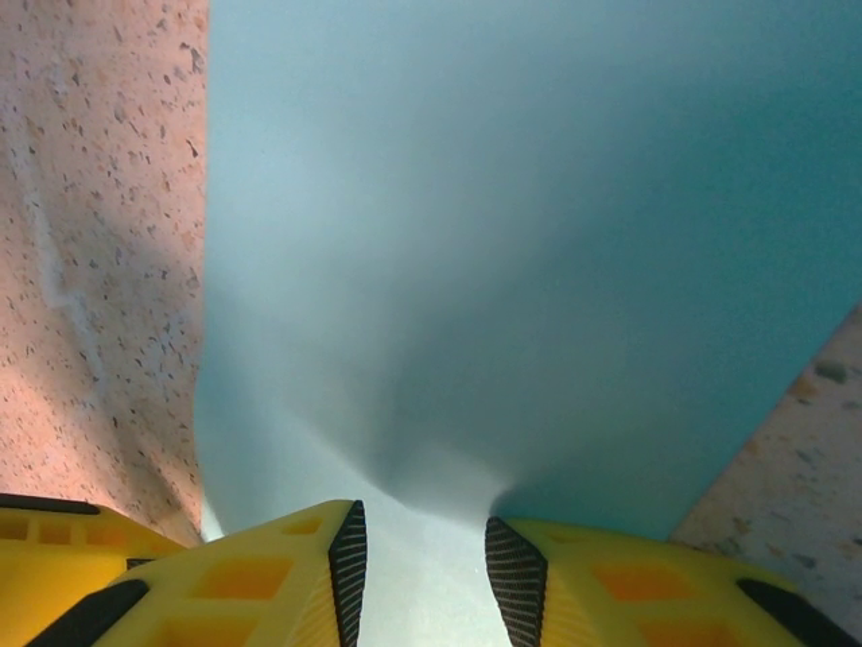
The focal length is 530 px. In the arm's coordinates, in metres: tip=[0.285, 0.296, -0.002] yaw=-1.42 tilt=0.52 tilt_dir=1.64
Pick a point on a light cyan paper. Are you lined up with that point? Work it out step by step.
Light cyan paper: at (534, 245)
Where the gripper would land: (448, 514)
Gap right in the image ≈ 0.013 m
Gap up in the image ≈ 0.052 m
Image right, in the arm's axes = (cos(yaw), sin(yaw)) = (cos(-1.42), sin(-1.42)) = (0.150, -0.989)
Image up, in the arm's axes = (-sin(yaw), cos(yaw)) = (0.989, 0.150)
Move = gap right × image right + gap up × image up = 0.013 × (0.150, -0.989) + 0.052 × (0.989, 0.150) = (0.053, -0.005) m
New position = tip + move = (0.285, 0.296) + (0.053, -0.005) = (0.338, 0.291) m
Length of the move = √(0.053² + (-0.005)²) = 0.053 m
Lined up (within 0.02 m)? 0.053 ≥ 0.02, so no
